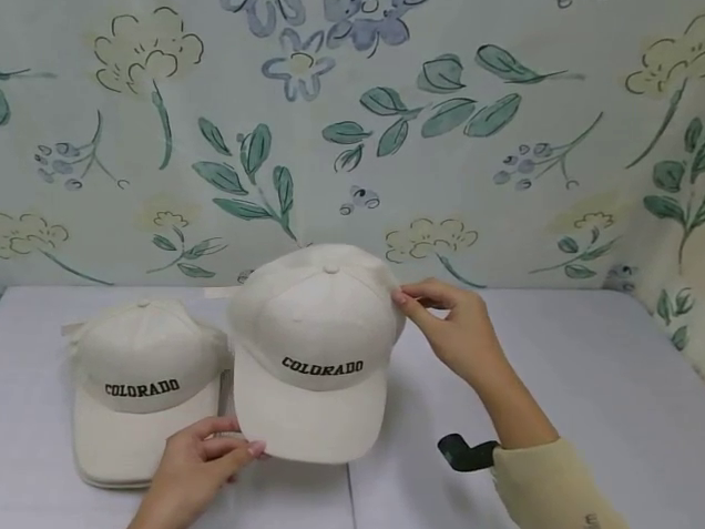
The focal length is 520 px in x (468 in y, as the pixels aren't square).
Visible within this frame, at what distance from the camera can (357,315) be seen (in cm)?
52.0

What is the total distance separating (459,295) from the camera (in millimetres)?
546

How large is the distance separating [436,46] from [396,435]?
501 mm

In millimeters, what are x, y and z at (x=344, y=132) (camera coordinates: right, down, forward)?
(-11, -181, 646)

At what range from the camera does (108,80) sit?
538mm

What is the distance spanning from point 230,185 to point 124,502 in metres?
0.437

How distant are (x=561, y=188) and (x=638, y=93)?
15.2 cm

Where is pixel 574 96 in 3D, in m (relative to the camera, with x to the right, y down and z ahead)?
(0.256, -0.220, 0.657)

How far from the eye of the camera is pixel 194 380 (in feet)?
1.899

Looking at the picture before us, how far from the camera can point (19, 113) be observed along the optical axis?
21.55 inches

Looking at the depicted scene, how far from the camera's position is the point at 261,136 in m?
0.632

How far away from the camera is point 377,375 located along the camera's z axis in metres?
0.573

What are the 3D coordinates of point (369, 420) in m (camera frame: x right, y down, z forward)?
(0.016, 0.183, 0.564)

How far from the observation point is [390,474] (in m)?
0.612

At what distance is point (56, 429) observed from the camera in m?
0.596

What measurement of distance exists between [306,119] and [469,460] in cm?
44.4

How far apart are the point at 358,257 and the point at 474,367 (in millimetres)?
160
